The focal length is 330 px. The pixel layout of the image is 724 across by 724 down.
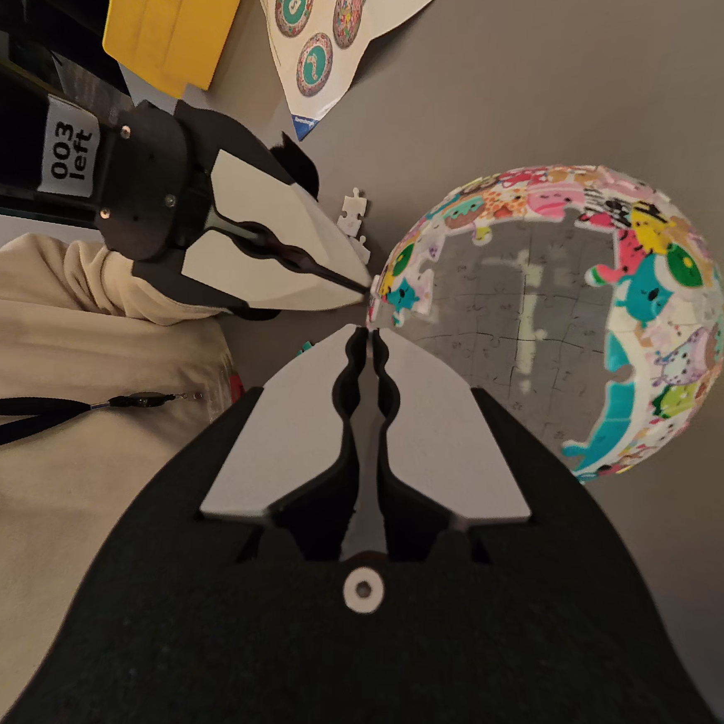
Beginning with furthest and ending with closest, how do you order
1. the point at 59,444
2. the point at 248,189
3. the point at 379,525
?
1. the point at 59,444
2. the point at 379,525
3. the point at 248,189

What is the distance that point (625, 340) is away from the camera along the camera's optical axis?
0.090 meters

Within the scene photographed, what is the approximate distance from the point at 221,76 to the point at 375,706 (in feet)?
1.695

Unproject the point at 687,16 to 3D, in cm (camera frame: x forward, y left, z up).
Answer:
(14.8, -14.9, 15.9)

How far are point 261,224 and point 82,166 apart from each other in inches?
3.69

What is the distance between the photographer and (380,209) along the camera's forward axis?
265 millimetres

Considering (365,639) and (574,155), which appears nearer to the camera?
(365,639)

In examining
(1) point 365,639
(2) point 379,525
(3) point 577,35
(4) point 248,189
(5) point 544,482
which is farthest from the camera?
(2) point 379,525

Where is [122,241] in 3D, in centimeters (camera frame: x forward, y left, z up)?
(17.4, 12.3, 6.2)

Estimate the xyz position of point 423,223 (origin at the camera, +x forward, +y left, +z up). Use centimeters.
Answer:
(12.6, -2.3, 5.3)

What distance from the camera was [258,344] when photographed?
15.43 inches

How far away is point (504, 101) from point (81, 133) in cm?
22.7

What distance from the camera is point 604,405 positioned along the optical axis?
0.313ft

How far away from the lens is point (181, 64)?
354mm

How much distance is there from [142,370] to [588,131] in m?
0.443

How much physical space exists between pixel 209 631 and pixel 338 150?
323 mm

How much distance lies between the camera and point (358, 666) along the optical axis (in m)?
0.043

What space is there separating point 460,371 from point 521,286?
31 mm

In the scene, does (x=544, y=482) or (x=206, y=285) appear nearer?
(x=544, y=482)

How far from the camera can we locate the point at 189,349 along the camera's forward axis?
40.9 cm

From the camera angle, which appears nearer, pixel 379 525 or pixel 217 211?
pixel 217 211

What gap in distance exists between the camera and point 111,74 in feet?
3.040

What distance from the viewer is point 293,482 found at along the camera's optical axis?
0.226 ft
